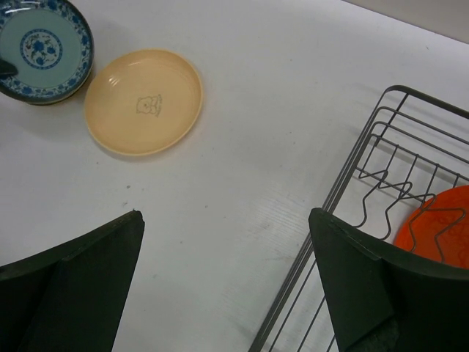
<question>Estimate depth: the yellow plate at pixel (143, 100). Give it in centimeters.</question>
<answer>49.1</answer>
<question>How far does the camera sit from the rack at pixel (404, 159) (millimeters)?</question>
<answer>436</answer>
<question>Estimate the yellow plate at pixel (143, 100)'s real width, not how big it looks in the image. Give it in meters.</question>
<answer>0.197</answer>
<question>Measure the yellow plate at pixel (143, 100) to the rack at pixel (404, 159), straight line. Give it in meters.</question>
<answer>0.429</answer>
